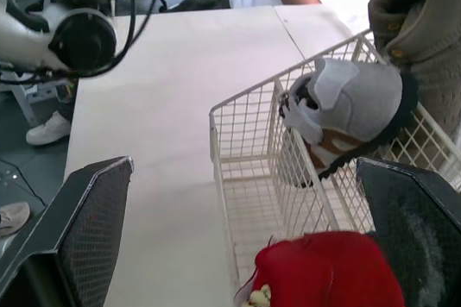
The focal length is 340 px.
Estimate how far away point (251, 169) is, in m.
0.414
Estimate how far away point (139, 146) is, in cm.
44.8
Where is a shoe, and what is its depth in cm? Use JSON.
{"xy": [347, 107], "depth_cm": 21.1}
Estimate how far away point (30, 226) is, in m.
0.064
